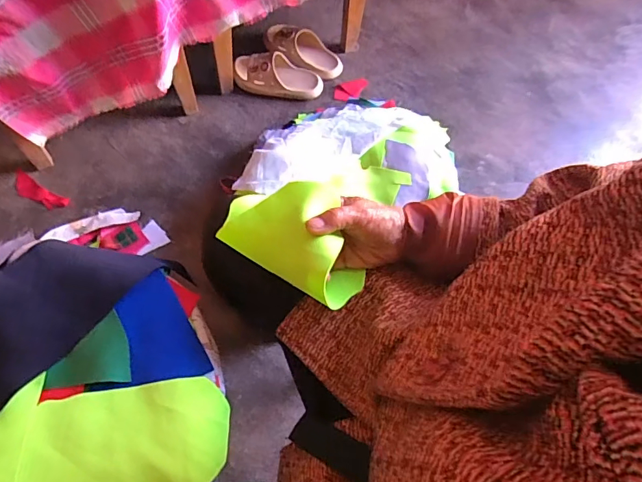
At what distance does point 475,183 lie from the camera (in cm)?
103.8

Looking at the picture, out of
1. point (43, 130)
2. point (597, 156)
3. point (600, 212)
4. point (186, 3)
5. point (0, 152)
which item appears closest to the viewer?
point (600, 212)

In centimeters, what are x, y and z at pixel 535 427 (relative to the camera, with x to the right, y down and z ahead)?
(9.7, 8.5, 21.1)

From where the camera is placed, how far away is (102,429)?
38.7 centimetres

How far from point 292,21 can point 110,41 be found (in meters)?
0.55

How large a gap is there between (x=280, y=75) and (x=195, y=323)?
803 mm

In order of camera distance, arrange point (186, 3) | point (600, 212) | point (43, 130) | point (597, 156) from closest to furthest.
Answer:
point (600, 212), point (186, 3), point (43, 130), point (597, 156)

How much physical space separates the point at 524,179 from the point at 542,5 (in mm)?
583

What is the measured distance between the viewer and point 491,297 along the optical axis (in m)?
0.30

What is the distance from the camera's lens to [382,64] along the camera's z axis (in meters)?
1.17

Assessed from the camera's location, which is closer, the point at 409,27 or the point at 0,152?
the point at 0,152

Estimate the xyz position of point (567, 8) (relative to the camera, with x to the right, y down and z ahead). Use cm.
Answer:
(68.8, -64.9, 129.9)

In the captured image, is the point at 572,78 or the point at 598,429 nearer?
the point at 598,429

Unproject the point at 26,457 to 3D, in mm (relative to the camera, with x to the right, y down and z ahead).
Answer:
(-248, 182, 371)

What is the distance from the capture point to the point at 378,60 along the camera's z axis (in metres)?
1.17

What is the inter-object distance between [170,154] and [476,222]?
0.76 m

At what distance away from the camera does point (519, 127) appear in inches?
44.13

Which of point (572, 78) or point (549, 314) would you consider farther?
point (572, 78)

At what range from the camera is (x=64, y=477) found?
0.37 m

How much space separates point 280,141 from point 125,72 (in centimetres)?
31.3

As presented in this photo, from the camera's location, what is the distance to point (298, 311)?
0.45m

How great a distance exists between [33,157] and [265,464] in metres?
0.78

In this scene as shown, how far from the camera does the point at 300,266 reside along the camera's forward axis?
1.334 ft
